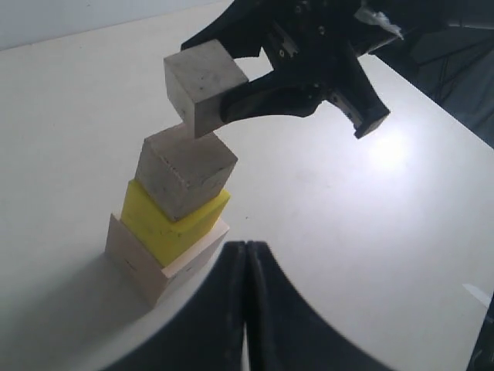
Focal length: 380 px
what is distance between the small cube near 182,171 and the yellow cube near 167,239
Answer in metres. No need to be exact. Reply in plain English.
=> The Euclidean distance from the small cube near 182,171 to the yellow cube near 167,239 measures 0.07 metres.
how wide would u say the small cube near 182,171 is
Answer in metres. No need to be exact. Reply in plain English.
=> The span of the small cube near 182,171 from edge to edge is 0.07 metres.
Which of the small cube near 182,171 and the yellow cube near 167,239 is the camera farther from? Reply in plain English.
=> Of the small cube near 182,171 and the yellow cube near 167,239, the one with the larger depth is the yellow cube.
